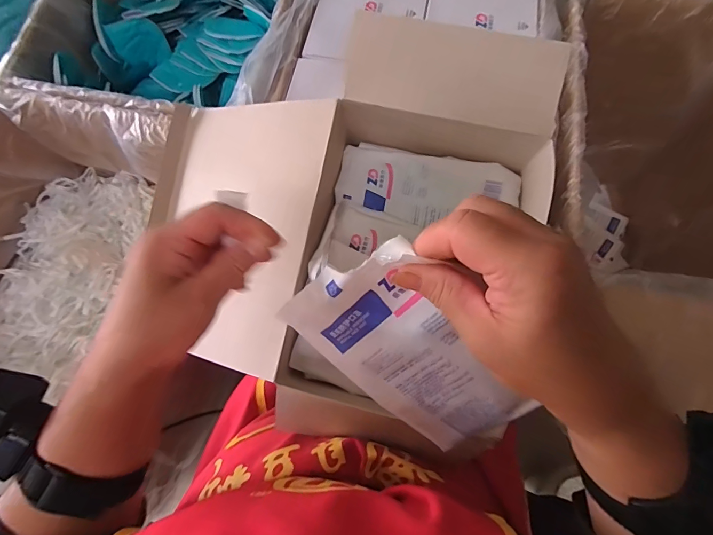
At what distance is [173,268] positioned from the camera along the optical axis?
0.23 meters

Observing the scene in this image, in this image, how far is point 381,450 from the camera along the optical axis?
1.070 ft

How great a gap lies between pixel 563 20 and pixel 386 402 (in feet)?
2.47

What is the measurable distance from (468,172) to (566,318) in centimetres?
27.4

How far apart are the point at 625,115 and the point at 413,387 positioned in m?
0.98

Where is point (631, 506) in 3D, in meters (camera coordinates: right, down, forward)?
(0.142, 0.124, 0.201)

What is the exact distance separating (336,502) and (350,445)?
0.391ft

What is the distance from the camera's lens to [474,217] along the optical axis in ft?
0.58

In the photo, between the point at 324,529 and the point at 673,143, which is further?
the point at 673,143

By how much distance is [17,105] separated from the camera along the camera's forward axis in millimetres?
628

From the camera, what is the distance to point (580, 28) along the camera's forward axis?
66.7 cm

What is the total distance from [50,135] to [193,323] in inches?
26.69

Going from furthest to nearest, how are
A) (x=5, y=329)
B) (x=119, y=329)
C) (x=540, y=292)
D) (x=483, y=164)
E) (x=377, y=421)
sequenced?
(x=5, y=329), (x=483, y=164), (x=377, y=421), (x=119, y=329), (x=540, y=292)

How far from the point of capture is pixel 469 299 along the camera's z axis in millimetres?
197

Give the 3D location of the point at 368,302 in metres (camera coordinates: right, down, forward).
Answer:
(0.008, 0.022, 0.248)

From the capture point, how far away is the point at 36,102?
628 millimetres

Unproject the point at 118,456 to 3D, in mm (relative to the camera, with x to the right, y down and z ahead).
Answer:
(-150, 119, 245)

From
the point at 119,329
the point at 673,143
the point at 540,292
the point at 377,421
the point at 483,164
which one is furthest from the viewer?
the point at 673,143

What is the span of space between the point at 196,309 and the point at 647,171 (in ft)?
4.08

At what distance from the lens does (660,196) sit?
1002mm

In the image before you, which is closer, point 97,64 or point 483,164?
point 483,164

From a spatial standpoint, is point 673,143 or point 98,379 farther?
point 673,143

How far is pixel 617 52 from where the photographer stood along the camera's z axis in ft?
2.51
